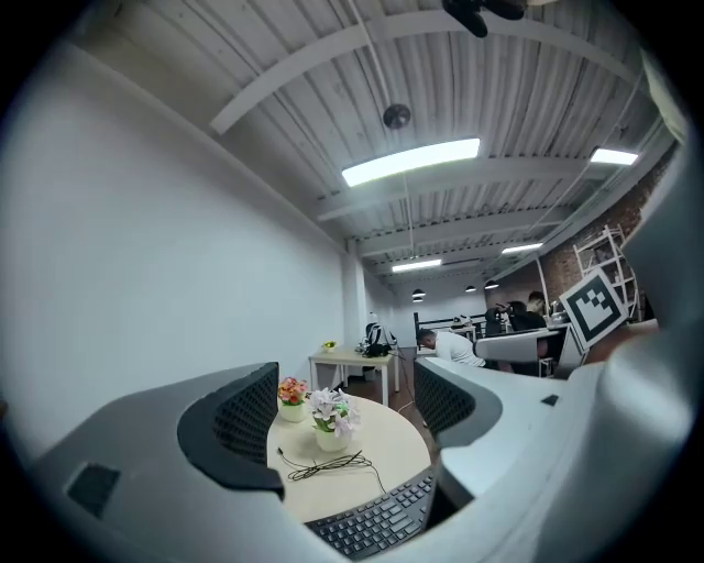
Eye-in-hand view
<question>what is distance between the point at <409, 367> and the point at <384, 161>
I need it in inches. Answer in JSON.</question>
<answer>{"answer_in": 153.6}</answer>
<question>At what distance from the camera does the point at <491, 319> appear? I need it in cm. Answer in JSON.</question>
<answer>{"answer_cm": 139.2}</answer>
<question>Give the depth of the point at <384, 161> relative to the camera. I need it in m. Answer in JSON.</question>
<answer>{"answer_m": 1.120}</answer>
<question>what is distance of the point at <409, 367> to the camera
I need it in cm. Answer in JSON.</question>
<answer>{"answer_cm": 342.4}</answer>
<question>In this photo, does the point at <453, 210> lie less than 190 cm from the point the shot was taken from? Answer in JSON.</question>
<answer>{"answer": false}</answer>
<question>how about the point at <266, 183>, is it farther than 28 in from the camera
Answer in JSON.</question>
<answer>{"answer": true}</answer>
